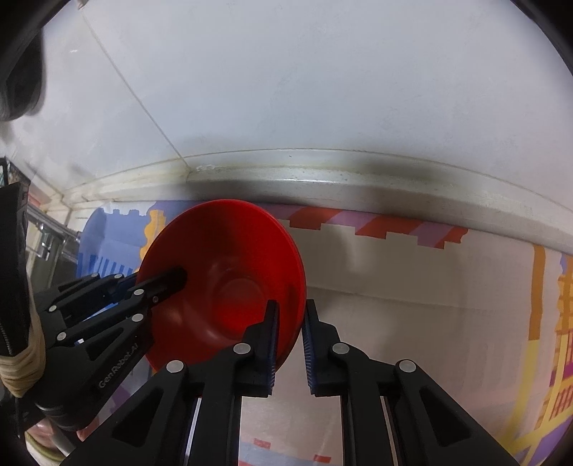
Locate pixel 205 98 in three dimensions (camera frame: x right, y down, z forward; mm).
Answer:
(-55, -98, 113)

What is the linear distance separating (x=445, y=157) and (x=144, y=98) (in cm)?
22.1

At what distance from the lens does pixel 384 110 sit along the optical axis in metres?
0.101

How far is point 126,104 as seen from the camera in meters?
0.112

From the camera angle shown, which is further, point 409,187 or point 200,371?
point 409,187

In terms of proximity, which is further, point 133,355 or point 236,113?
point 236,113

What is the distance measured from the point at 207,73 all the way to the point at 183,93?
2.6 centimetres

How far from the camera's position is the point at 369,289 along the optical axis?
152mm

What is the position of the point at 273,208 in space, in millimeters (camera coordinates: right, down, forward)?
(-14, -33, 188)

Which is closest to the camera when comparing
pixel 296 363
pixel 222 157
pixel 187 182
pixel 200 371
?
pixel 200 371

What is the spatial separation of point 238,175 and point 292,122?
0.069 metres

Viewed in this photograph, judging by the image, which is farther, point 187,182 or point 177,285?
point 187,182

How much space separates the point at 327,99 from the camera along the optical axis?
0.105 m

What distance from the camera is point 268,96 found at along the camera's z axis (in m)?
0.109

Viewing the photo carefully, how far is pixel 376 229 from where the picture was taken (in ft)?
0.530

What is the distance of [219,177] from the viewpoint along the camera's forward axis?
180mm

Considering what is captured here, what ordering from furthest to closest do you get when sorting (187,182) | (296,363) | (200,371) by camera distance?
(187,182) → (296,363) → (200,371)

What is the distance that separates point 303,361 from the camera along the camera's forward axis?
5.76 inches

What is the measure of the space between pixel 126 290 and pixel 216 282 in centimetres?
7.2

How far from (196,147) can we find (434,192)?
19.2cm

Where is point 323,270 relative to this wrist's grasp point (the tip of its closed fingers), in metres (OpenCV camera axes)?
(0.024, -0.019, 0.035)

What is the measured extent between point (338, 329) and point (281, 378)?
0.057 metres

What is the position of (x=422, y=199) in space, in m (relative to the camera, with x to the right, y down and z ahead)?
(0.099, -0.036, 0.141)

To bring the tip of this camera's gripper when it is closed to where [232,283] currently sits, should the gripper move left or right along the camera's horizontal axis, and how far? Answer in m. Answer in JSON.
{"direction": "left", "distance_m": 0.045}

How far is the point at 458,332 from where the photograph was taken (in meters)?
0.124

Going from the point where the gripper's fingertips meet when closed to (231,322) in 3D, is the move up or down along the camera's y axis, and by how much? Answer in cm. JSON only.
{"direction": "down", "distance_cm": 2.0}

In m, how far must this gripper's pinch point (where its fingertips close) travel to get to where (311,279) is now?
0.041
